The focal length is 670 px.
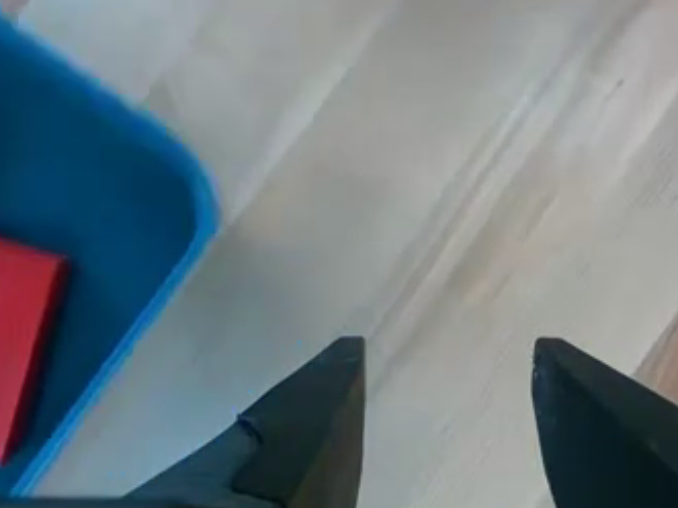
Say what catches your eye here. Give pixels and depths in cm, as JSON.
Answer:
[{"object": "blue bin", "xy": [130, 168], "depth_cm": 20.6}]

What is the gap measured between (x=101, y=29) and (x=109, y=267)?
0.233 ft

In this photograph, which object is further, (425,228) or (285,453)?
(425,228)

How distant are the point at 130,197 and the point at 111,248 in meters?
0.02

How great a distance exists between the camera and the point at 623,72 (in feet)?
0.68

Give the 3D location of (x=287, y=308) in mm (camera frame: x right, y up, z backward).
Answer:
(-15, -17, -207)

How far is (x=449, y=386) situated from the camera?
0.21 metres

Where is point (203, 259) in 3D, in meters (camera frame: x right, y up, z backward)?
(-0.041, -0.002, -0.207)

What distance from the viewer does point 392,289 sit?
207 millimetres

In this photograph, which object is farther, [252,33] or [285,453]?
[252,33]

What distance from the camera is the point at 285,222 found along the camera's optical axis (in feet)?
0.68

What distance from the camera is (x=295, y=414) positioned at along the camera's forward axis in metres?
0.08

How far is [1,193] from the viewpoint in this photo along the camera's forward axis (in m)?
0.20

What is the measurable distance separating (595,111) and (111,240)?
156mm

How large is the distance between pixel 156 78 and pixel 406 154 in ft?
0.26

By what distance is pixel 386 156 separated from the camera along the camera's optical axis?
0.677 ft

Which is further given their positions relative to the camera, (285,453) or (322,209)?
(322,209)

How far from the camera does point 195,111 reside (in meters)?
0.20
